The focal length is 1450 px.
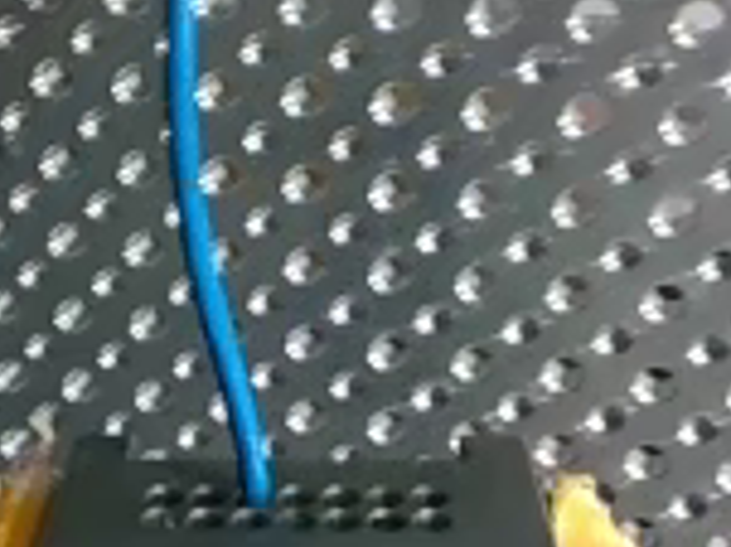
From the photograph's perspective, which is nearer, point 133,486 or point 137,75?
point 133,486

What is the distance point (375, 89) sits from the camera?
0.313 metres

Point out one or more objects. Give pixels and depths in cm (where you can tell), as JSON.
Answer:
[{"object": "black perforated connector", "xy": [297, 520], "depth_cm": 11.6}, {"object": "blue cable", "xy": [186, 79]}]

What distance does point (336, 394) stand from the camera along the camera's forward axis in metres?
0.348

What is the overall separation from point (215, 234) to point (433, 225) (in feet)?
0.169

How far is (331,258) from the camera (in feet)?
1.089

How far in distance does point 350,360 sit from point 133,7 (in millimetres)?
95

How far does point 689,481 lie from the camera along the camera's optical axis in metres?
0.334

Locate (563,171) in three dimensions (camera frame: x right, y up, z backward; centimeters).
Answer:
(4.2, 2.1, -31.1)

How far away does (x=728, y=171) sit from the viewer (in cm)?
30.5

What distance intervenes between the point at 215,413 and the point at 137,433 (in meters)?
0.023

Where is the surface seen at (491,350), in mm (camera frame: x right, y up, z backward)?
(29, -18, -333)

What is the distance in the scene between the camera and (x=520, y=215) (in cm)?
31.7

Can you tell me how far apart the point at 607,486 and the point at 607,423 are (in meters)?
0.016

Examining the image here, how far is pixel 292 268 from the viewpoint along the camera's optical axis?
13.28 inches

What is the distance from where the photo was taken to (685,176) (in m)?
0.305

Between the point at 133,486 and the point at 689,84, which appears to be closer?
the point at 133,486
